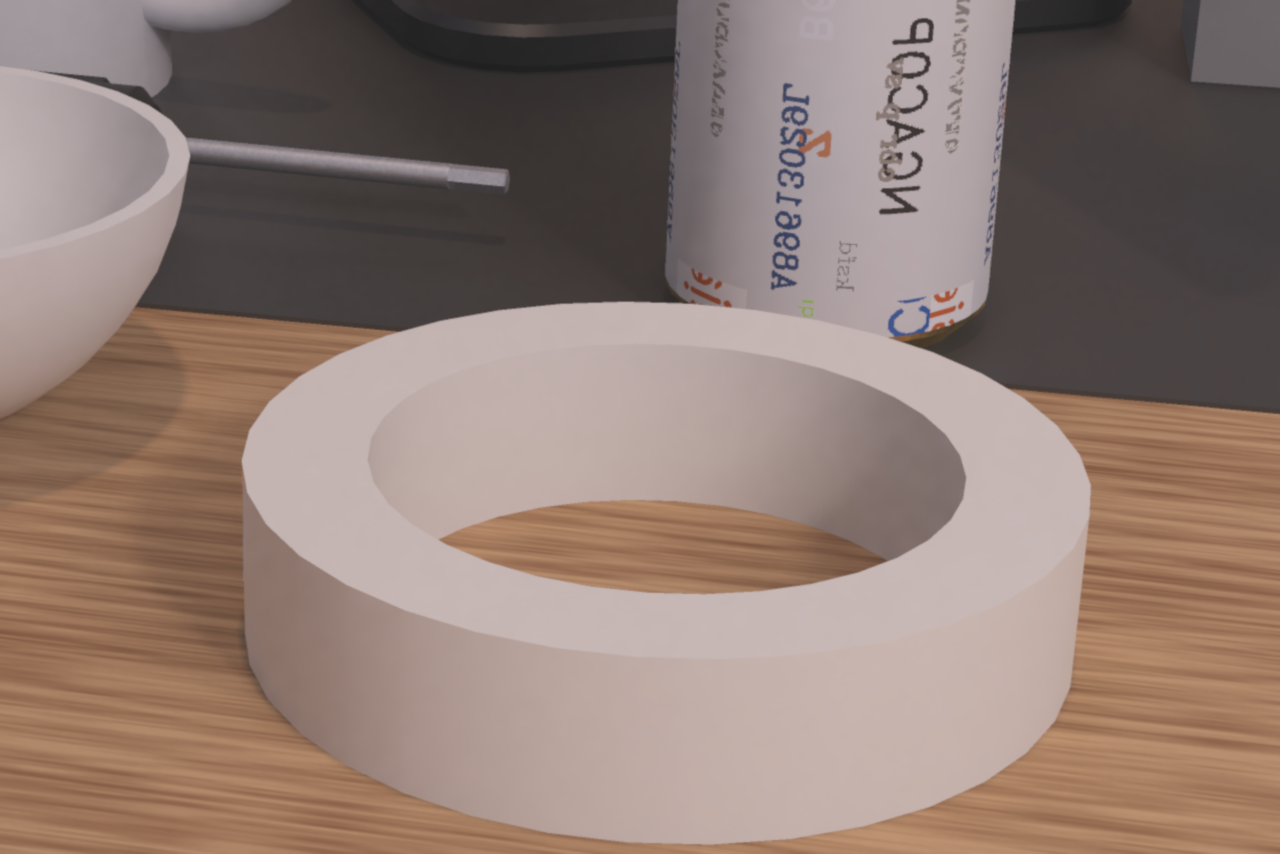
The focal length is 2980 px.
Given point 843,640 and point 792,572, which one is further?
point 792,572

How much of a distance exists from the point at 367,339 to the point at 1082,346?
0.378 feet

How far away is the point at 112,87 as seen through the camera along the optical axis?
51.5cm

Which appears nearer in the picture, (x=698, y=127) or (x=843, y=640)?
(x=843, y=640)

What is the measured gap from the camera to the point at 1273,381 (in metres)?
0.471

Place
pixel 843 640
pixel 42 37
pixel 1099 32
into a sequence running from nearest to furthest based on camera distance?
pixel 843 640
pixel 42 37
pixel 1099 32

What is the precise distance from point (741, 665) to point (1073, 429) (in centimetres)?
13.6

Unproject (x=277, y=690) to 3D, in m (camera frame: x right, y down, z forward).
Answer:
(-0.044, 0.032, 0.363)

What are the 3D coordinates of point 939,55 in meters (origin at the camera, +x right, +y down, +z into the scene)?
(0.045, -0.056, 0.451)

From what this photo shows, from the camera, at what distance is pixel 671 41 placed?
2.005ft

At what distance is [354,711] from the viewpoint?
0.349 meters

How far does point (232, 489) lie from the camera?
0.421 meters

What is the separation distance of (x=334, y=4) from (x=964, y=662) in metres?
0.339

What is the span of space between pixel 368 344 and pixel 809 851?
10.8 centimetres

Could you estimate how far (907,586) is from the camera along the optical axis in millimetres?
349

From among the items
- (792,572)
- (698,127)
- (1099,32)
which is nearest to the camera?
(792,572)

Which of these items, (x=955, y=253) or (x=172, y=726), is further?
(x=955, y=253)

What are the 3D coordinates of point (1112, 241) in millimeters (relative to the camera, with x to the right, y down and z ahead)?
(84, -33, 527)

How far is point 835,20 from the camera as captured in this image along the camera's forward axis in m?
0.446

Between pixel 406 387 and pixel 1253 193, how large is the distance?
0.218m

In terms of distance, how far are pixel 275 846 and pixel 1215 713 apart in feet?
0.393

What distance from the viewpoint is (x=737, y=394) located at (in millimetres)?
415

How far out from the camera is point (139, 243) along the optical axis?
419 millimetres
